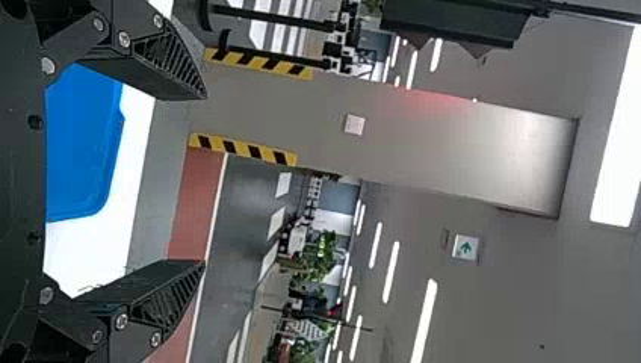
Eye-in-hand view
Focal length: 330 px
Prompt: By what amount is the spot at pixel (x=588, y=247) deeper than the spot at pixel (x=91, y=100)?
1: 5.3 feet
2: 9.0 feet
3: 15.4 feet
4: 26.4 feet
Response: 1

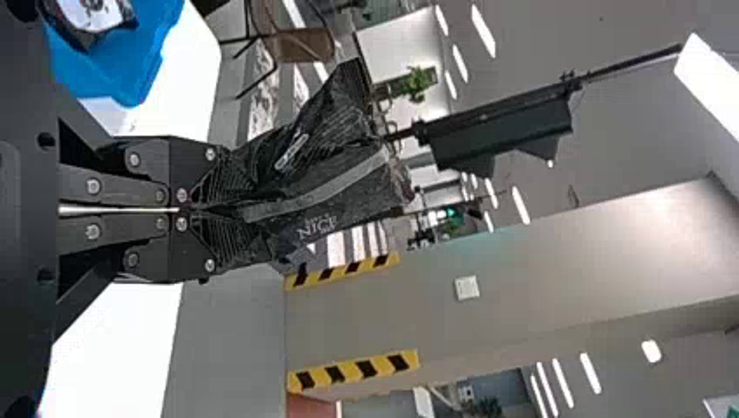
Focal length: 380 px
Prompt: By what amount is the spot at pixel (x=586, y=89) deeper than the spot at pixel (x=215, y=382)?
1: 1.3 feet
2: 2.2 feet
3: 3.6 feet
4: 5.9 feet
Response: 4

